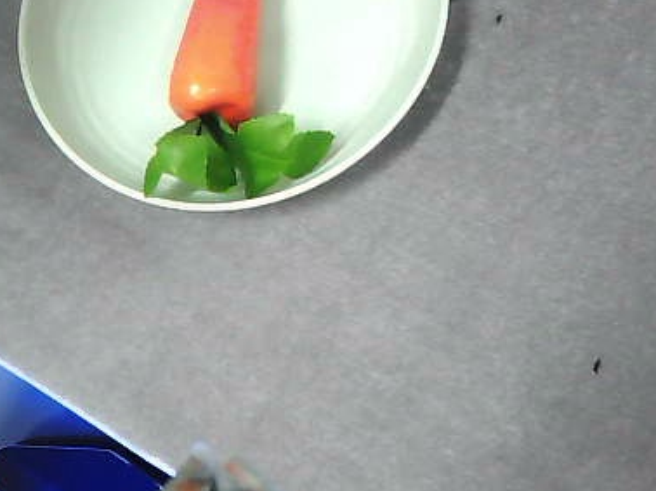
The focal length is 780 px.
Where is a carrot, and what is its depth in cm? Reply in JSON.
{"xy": [214, 73], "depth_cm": 33.6}
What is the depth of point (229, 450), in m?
0.33
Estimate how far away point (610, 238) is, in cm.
32.7
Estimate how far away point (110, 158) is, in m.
0.36
